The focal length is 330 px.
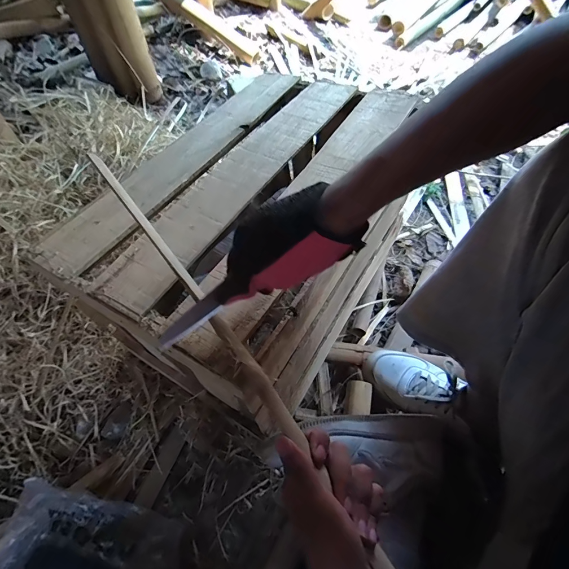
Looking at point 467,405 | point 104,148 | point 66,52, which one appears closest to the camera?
point 467,405

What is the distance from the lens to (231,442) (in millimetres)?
646

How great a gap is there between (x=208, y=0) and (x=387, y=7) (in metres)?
1.09

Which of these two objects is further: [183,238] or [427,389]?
[427,389]

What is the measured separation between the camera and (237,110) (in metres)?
0.62

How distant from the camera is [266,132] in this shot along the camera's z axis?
22.55 inches

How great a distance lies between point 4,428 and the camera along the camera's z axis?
0.64m

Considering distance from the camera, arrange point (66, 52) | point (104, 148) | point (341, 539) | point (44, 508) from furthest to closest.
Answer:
1. point (66, 52)
2. point (104, 148)
3. point (44, 508)
4. point (341, 539)

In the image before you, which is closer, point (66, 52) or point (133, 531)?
point (133, 531)

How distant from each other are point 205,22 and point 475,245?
1588mm

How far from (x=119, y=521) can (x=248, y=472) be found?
0.23 m

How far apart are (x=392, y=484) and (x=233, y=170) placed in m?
0.51

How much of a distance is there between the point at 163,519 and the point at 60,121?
1.06m

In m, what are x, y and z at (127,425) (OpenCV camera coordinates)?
(-0.309, 0.277, 0.654)

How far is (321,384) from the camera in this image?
0.68 metres

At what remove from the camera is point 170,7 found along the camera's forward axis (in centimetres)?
141.3

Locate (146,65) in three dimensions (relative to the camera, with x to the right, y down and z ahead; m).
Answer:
(-0.489, -0.776, 1.181)

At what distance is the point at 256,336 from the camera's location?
2.410 feet

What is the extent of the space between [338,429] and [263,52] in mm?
1663

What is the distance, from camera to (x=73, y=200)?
0.85 meters

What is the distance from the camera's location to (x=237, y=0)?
5.637 ft

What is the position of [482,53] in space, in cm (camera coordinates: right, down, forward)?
(99.3, -116.0, 167.2)

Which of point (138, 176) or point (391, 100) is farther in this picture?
point (391, 100)
